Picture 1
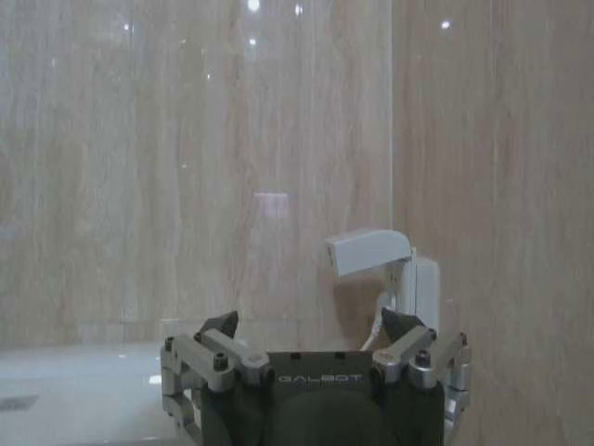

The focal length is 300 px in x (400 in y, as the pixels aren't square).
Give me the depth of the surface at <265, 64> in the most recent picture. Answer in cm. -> 52.0 cm
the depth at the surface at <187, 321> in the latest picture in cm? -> 46.2 cm
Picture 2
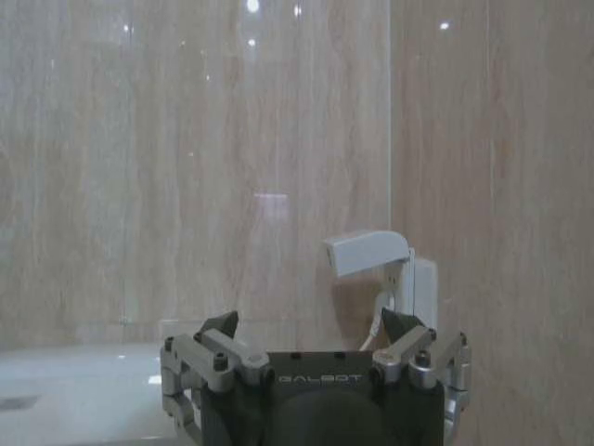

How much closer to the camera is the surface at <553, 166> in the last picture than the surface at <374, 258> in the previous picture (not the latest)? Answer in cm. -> 15.9 cm
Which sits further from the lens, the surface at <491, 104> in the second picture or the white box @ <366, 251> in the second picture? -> the white box @ <366, 251> in the second picture
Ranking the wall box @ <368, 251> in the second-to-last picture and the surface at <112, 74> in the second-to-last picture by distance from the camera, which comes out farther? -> the surface at <112, 74> in the second-to-last picture
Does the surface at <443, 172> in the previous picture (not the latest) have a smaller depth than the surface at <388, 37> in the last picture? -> yes
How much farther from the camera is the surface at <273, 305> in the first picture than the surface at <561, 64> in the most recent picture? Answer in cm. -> 22.4 cm
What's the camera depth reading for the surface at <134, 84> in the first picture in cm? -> 49.0 cm
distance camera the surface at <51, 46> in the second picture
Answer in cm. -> 48.2 cm
